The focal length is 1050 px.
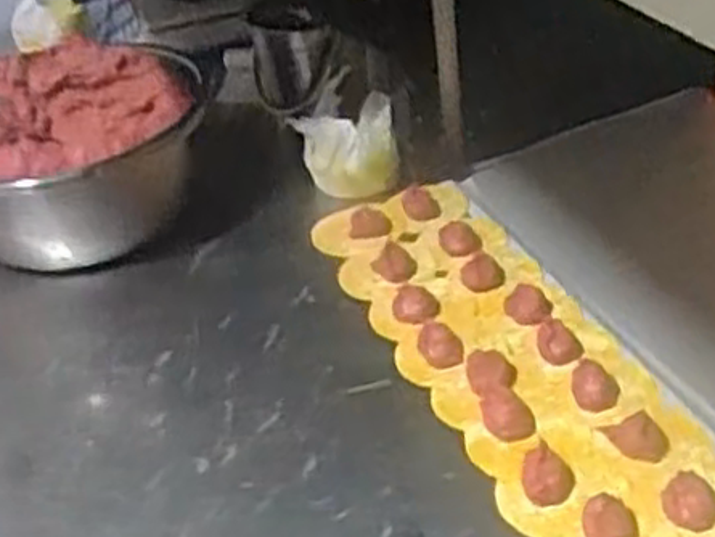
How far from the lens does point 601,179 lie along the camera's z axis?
1.157 metres

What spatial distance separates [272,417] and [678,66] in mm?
581

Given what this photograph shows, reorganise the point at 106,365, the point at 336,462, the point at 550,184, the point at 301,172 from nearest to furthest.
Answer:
1. the point at 336,462
2. the point at 106,365
3. the point at 301,172
4. the point at 550,184

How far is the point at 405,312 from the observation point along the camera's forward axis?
0.862 meters

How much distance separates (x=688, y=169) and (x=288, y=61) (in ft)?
1.503

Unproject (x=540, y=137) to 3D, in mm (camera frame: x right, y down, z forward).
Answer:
(193, -138, 1104)

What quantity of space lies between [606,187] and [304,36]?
38.3 centimetres

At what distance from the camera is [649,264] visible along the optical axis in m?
1.179

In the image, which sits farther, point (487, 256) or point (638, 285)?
point (638, 285)

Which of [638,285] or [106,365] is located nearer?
[106,365]

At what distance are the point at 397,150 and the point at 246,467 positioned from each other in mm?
386

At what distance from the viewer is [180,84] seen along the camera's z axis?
958 mm

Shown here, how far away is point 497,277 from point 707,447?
245mm

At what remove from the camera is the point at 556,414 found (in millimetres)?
759

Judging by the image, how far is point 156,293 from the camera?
967 mm

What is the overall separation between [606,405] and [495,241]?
21.5cm

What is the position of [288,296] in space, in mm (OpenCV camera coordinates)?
(-59, 24, 909)

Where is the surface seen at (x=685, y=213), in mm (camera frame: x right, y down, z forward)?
(366, -62, 1167)

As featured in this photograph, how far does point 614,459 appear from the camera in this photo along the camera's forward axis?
2.369ft

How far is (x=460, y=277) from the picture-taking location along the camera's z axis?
881mm

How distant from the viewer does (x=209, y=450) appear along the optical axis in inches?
30.43

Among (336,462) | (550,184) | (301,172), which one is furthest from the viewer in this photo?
(550,184)

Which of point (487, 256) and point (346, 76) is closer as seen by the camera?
point (487, 256)
